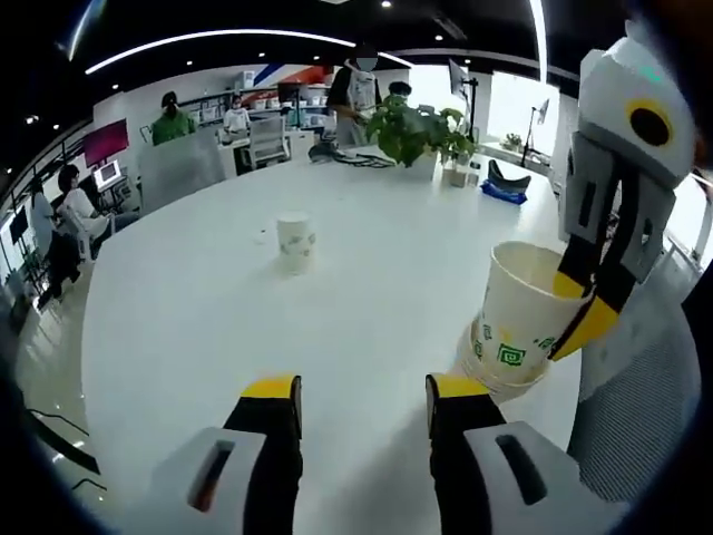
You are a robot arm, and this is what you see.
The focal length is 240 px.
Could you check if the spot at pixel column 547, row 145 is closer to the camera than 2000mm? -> Nope
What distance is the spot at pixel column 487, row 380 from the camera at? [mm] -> 124mm
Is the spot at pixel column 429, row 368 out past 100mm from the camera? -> Yep
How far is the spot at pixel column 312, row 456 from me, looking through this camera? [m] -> 0.153m
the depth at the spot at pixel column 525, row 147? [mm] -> 2080mm
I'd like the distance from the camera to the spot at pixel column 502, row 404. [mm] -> 185mm
